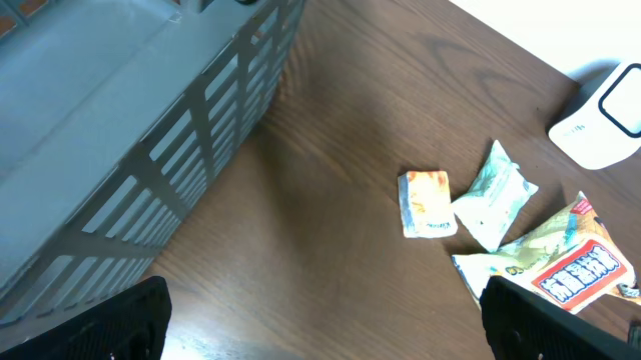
estimated depth of the grey slatted plastic basket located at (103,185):
8.6 cm
shift to point the gripper at the grey slatted plastic basket:
left 5.7 cm, up 3.3 cm
tool tip to the yellow snack bag located at (564,260):
35.3 cm
